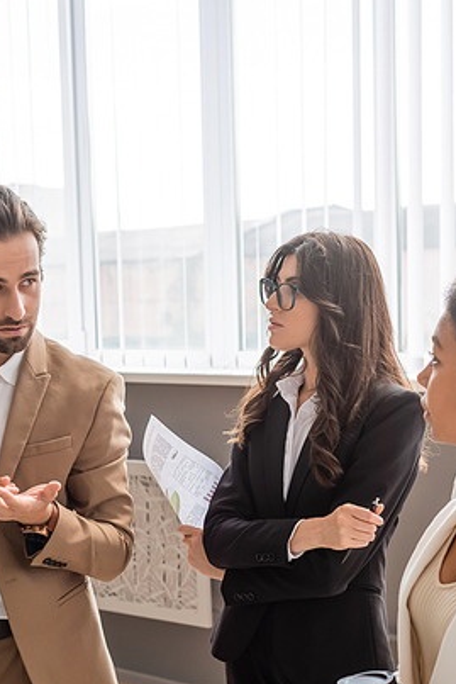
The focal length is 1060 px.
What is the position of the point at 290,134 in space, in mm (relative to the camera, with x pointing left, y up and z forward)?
(-220, 732, 3873)

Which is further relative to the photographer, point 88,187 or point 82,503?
point 88,187

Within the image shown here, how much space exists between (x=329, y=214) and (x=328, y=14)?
2.19ft

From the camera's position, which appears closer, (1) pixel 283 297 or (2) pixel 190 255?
(1) pixel 283 297

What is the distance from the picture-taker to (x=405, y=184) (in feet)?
11.8

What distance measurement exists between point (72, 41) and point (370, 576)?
313 cm

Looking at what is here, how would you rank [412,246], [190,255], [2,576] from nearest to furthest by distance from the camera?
[2,576] < [412,246] < [190,255]

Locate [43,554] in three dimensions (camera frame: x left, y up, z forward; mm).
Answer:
(335, -384, 1879)

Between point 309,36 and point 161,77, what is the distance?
715mm

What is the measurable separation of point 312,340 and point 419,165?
1.53 meters

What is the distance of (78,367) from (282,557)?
56cm

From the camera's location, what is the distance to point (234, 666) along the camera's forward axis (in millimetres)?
2121

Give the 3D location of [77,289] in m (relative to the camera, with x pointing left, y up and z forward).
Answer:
(0.65, 0.22, 4.52)

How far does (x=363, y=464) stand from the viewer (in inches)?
81.1

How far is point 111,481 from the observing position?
2.07m

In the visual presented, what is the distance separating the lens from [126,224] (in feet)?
14.5

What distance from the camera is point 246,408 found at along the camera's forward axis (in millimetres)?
2305

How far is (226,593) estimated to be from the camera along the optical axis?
2.12 meters

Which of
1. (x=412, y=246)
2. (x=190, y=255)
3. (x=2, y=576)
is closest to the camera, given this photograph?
(x=2, y=576)

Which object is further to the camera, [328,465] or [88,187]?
[88,187]

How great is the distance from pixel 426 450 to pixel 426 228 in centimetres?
73

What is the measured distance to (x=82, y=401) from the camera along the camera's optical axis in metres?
2.08

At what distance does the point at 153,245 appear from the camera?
432 cm
